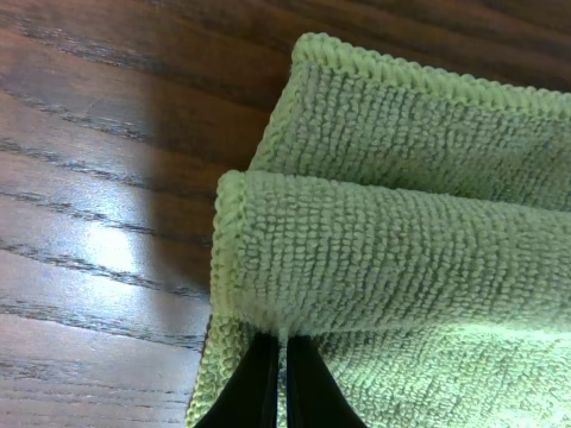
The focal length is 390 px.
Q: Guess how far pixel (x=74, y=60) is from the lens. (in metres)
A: 0.069 m.
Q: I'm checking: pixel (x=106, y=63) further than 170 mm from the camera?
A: No.
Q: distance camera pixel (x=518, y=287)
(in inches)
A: 2.9 in.
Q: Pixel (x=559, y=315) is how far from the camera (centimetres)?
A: 8.0 cm.
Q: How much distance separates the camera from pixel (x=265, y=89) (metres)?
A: 0.075 m.
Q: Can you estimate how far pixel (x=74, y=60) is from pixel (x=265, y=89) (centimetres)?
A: 3.5 cm.
